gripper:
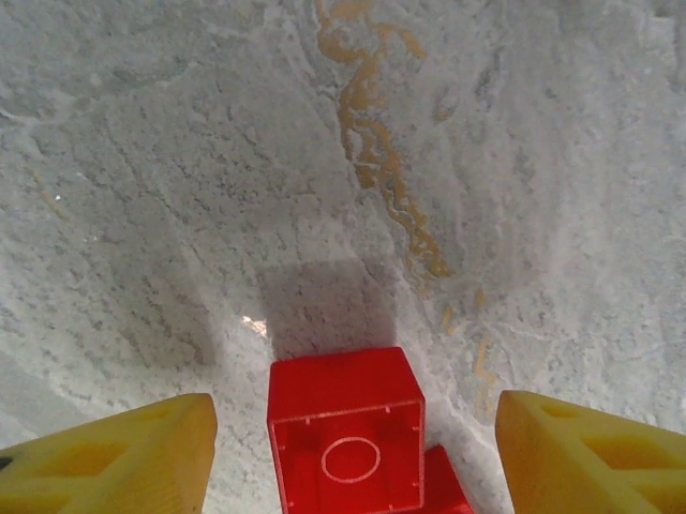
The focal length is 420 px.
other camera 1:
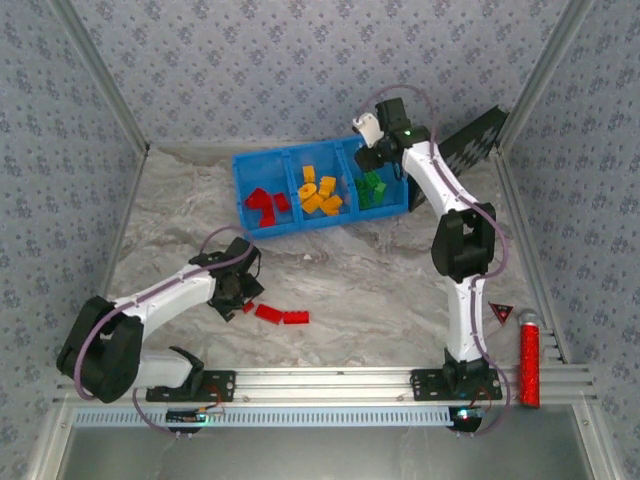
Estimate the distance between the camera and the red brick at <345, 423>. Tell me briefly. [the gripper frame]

The red brick at <345, 423> sits 88 mm from the camera.

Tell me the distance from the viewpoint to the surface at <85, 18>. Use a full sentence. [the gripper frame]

The camera sees the surface at <85, 18> at a depth of 74 mm.

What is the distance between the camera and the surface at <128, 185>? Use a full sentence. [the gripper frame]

Relative to the camera, the surface at <128, 185> sits at a depth of 85 mm.

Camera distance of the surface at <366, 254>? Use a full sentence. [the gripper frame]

By my estimate, the surface at <366, 254> is 97 mm from the camera.

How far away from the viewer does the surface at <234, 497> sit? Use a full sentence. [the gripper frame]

By my estimate, the surface at <234, 497> is 118 mm from the camera.

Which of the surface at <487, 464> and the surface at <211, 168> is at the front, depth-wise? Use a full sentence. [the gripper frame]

For the surface at <487, 464> versus the surface at <211, 168>, closer to the camera is the surface at <211, 168>.

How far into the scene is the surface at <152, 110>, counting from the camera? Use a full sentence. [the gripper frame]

From the lens, the surface at <152, 110> is about 81 mm away.

